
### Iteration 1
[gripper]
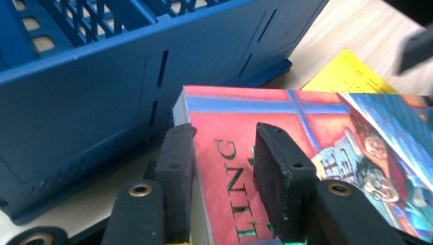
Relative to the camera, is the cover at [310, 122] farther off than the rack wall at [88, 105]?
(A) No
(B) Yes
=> B
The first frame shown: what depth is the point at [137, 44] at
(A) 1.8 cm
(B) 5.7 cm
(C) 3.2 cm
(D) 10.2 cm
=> D
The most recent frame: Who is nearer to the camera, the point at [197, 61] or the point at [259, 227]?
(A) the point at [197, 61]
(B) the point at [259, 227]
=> B

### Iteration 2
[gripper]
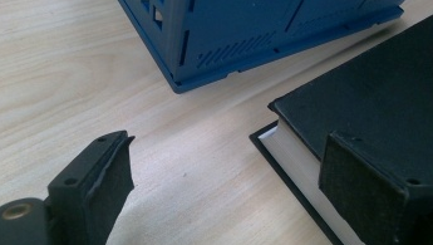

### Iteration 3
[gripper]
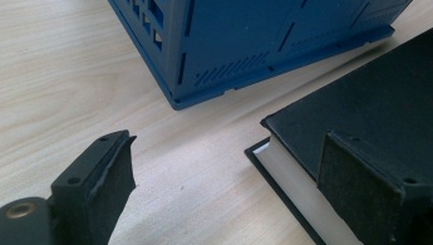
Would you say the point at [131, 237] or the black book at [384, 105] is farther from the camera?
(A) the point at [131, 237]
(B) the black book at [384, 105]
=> B
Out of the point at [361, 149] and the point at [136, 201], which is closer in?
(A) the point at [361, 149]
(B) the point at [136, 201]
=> A

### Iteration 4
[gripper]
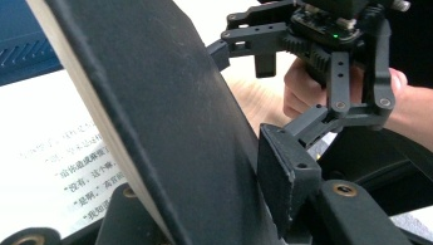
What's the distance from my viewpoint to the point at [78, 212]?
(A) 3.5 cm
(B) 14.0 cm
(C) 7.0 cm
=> B
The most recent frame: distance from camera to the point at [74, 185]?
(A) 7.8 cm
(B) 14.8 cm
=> B
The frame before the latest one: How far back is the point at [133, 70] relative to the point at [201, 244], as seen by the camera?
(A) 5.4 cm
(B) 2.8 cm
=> A
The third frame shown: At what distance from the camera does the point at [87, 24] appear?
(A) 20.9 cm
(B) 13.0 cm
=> A
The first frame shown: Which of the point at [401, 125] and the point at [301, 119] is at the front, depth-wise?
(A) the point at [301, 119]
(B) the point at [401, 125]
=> A
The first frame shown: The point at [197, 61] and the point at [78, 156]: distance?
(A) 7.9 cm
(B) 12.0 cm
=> A
